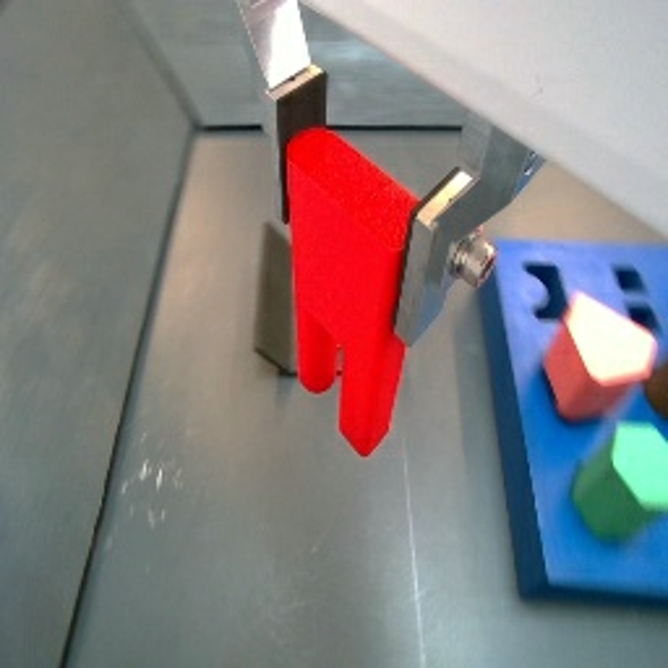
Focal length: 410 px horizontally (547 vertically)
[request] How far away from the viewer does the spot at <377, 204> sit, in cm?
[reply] Approximately 12.5 cm.
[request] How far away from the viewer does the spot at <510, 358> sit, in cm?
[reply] Approximately 33.1 cm.
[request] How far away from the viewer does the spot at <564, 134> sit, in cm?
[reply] Approximately 6.4 cm.
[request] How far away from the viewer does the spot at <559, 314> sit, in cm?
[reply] Approximately 36.5 cm.
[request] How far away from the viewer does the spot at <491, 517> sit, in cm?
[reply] Approximately 32.4 cm.
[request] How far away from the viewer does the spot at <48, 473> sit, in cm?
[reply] Approximately 30.6 cm.
